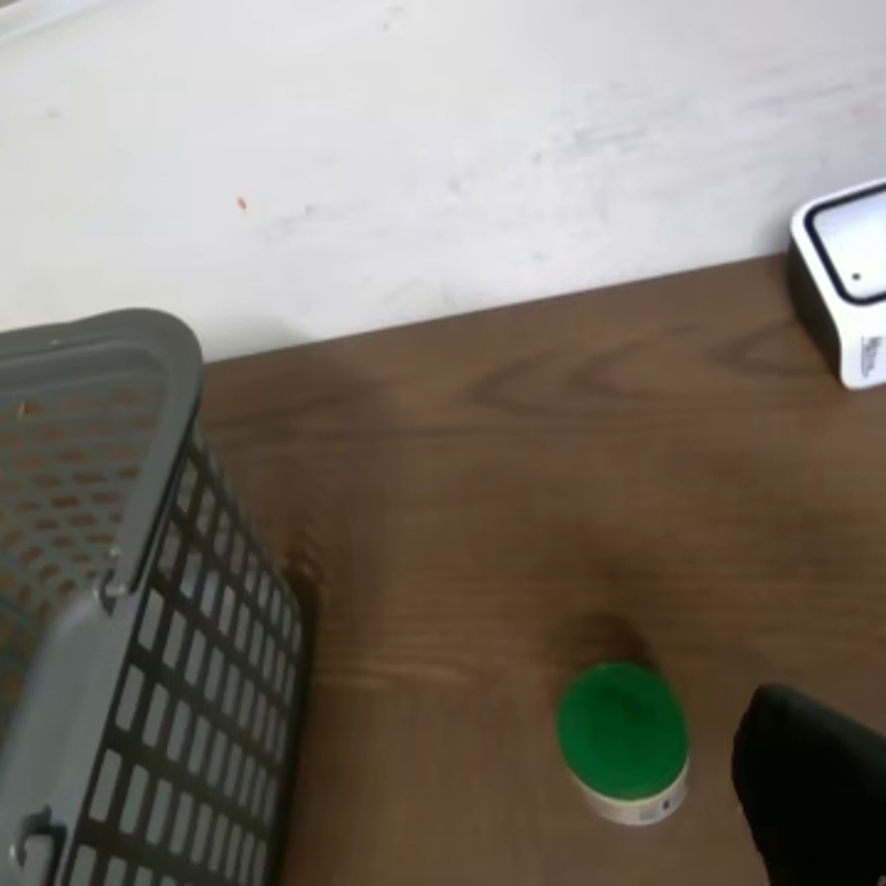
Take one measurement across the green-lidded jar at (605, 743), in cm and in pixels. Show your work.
Actual size ~ 6.3 cm
Edges: (562, 743), (687, 743)
Size in pixels = 687 - 562 = 125 px
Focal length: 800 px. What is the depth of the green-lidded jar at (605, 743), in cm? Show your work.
Distance from the camera = focal length * actual size / size in pixels = 800 * 6.3 / 125 = 40.3 cm
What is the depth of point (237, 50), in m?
0.570
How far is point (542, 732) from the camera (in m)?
0.502
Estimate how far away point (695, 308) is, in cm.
65.3
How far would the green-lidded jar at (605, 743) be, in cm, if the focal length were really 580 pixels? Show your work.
Distance from the camera = focal length * actual size / size in pixels = 580 * 6.3 / 125 = 29.2 cm
